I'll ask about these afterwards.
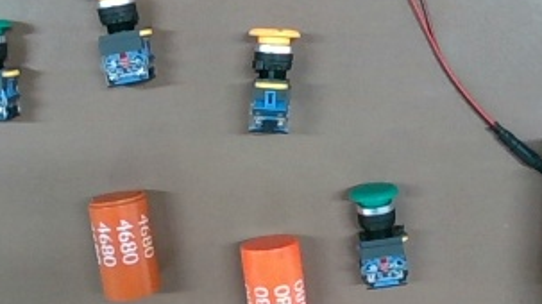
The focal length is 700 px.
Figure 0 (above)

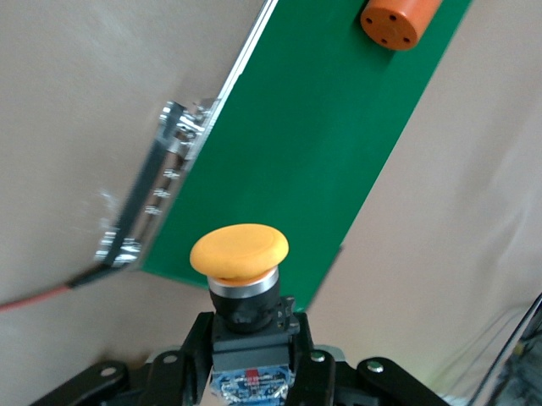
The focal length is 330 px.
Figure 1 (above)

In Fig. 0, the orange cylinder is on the left.
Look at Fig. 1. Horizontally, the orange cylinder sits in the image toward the right.
